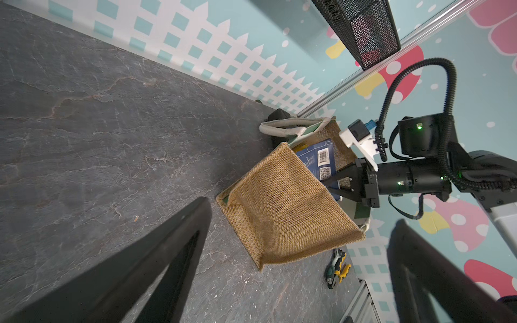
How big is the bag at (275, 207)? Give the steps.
Real span ≈ 16.3 cm
Edges: (247, 173), (314, 254)
Span in pixels = √((314 − 247)² + (254 − 173)²) = 105 px
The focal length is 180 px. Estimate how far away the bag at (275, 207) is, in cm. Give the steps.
Depth = focal length × real span ÷ span in pixels = 180 × 16.3 ÷ 105 = 27.9 cm
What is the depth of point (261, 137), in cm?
62.7
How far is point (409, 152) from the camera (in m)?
0.289
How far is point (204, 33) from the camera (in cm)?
42.4
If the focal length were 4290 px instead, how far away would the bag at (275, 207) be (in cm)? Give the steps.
Depth = focal length × real span ÷ span in pixels = 4290 × 16.3 ÷ 105 = 666.0 cm
